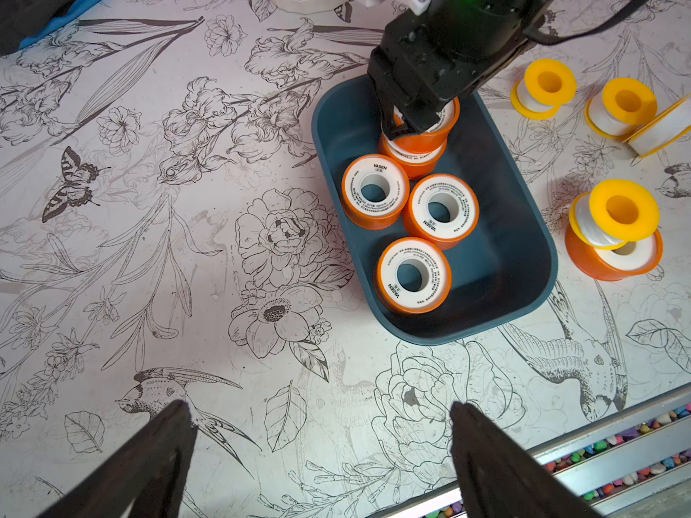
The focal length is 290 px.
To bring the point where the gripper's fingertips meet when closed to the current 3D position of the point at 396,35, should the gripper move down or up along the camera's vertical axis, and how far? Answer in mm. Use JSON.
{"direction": "up", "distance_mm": 199}

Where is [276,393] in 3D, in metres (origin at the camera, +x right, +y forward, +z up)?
(-0.069, 0.282, -0.123)

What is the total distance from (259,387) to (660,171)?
491mm

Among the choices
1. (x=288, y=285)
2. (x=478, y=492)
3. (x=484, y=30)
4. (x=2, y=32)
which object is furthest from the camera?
(x=2, y=32)

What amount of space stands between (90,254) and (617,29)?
0.699 m

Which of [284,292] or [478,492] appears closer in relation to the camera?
[478,492]

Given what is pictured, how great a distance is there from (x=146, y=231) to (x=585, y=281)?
47.6cm

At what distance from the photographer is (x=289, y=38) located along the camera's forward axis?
38.0 cm

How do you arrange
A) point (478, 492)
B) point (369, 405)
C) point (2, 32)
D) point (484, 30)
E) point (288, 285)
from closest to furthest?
point (478, 492) < point (484, 30) < point (369, 405) < point (288, 285) < point (2, 32)

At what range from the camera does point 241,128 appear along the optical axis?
348 millimetres

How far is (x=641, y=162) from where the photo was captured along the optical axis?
35.6 cm

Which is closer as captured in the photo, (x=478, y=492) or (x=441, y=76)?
(x=478, y=492)

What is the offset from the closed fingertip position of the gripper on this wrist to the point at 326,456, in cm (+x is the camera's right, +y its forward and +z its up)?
(-1.2, 17.6, -12.2)

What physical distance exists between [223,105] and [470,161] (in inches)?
11.82

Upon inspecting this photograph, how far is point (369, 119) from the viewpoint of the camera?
337 mm

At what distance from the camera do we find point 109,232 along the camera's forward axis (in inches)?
12.23

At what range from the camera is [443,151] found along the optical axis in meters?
0.316

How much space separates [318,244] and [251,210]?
85 millimetres

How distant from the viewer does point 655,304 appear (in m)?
0.320

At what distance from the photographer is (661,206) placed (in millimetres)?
346

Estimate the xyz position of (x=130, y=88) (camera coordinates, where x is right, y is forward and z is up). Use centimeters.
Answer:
(-28.1, 35.5, 20.8)

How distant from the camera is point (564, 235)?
1.095 ft

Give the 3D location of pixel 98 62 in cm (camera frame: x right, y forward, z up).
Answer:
(-33.4, 36.3, 24.9)

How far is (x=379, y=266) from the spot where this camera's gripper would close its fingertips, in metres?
0.199

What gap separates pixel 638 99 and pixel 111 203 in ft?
1.981

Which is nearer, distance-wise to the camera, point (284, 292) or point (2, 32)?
point (284, 292)

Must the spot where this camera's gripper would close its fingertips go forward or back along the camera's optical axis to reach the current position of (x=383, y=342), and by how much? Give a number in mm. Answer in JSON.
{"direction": "forward", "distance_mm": 203}
